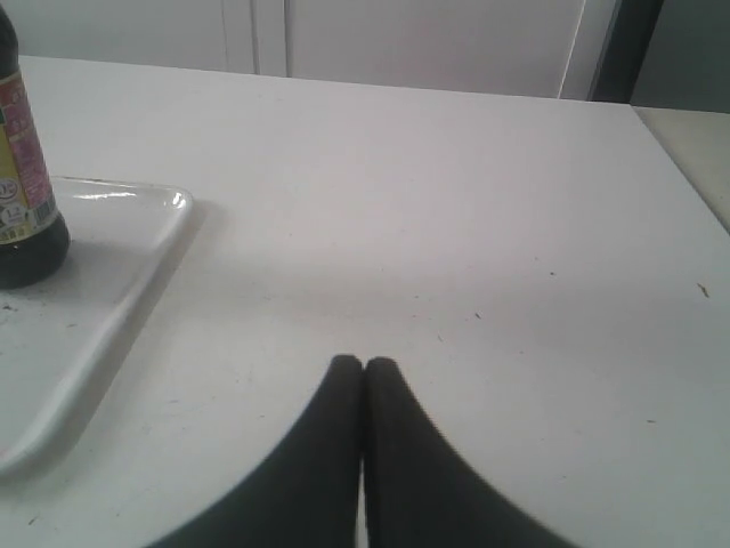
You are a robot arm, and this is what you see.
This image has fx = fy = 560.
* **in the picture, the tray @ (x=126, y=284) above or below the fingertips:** Above
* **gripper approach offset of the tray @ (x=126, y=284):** 9.3 in
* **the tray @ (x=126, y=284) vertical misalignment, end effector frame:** 3.0 in down
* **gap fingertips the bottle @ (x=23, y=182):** 11.4 in
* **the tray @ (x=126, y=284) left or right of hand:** Left
